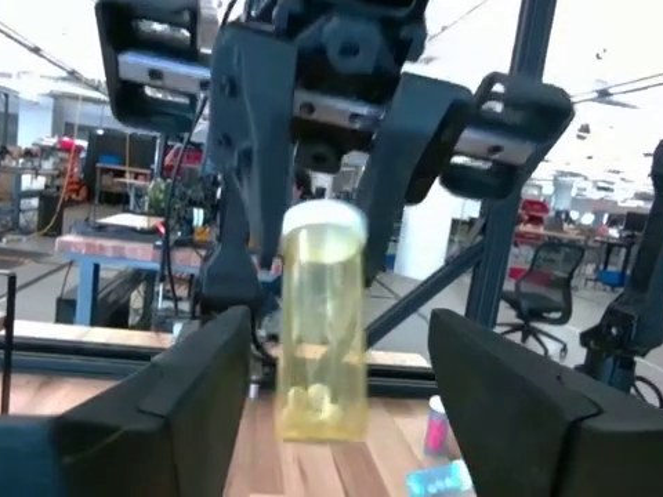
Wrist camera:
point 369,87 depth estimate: 17.6 centimetres.
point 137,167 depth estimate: 473.4 centimetres.
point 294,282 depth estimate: 13.0 centimetres.
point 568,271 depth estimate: 383.4 centimetres.
